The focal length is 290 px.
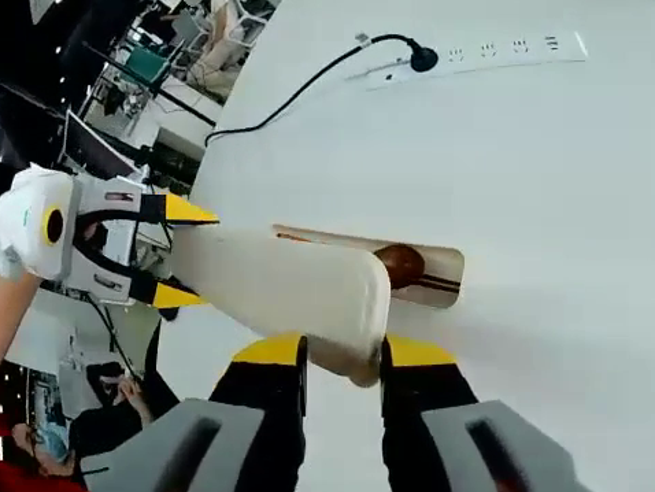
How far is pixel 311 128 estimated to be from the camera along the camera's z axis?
0.398m

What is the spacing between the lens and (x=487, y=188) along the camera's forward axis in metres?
0.227

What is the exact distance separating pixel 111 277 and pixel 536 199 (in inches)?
13.85

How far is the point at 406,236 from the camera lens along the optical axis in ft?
0.885

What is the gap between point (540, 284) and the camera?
18.3cm

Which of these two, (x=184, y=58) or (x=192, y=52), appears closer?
(x=192, y=52)

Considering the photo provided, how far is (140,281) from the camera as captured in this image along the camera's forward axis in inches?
7.59

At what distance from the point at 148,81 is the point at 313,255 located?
196.1 cm

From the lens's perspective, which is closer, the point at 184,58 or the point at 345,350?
the point at 345,350

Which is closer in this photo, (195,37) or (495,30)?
(495,30)

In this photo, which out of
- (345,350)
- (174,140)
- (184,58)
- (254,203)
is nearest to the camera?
(345,350)

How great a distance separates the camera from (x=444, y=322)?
228mm

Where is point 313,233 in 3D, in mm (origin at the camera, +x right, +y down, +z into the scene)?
(-16, -14, 332)

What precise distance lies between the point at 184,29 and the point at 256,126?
10.743 ft

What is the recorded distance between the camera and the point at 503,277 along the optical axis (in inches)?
8.05

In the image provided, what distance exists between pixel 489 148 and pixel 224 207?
0.433 m

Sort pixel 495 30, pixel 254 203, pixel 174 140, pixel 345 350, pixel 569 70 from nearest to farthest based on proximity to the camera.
pixel 345 350
pixel 569 70
pixel 495 30
pixel 254 203
pixel 174 140

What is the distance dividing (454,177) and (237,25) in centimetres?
247.7

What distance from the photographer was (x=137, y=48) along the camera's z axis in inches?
46.47

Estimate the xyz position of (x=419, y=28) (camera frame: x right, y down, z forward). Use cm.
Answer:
(13.3, -30.9, 31.4)

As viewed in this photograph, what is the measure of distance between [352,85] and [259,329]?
0.355m

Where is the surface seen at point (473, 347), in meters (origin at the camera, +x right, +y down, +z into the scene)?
(0.117, 0.087, 0.206)

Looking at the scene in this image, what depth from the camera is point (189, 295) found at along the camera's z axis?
21.4 centimetres
